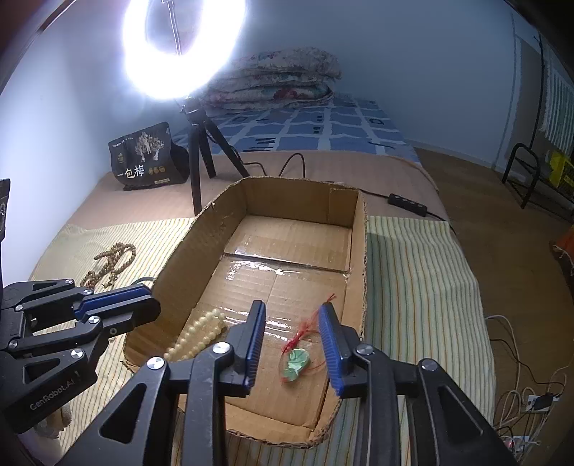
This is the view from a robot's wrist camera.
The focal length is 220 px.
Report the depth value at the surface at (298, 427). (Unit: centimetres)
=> Roughly 13.3 cm
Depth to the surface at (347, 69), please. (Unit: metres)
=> Roughly 1.052 m
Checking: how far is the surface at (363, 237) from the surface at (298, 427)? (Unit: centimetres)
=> Roughly 18.0 cm
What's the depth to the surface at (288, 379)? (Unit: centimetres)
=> Roughly 16.6 cm
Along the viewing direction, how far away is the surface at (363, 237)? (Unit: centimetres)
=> Roughly 20.1 cm
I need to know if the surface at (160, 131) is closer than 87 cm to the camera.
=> Yep
